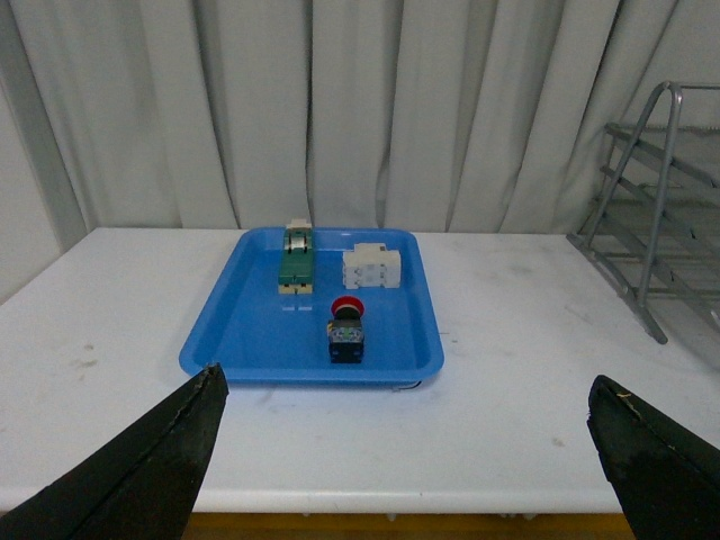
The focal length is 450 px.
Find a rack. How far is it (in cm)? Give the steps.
Position in the image: (654, 233)
Edge pixels: (643, 110), (643, 323)
Size in the image = 323 − 110 = 213 px
Physical size ≈ 27.2 cm
Depth = focal length × physical size ÷ size in the image = 450 × 27.2 ÷ 213 = 57.5 cm
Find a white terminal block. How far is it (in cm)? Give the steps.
Position in the image: (371, 264)
Edge pixels: (343, 266), (401, 266)
Size in the image = 401 − 343 = 58 px
Physical size ≈ 7.6 cm
Depth = focal length × physical size ÷ size in the image = 450 × 7.6 ÷ 58 = 59.0 cm
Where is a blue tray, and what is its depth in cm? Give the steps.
Position in the image: (266, 336)
Edge pixels: (206, 304), (431, 308)
Size in the image = √((431 − 206)² + (308 − 304)²) = 225 px
Physical size ≈ 26.2 cm
Depth = focal length × physical size ÷ size in the image = 450 × 26.2 ÷ 225 = 52.4 cm
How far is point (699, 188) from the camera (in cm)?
49.3
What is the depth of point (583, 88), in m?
0.614
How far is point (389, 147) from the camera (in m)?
0.680
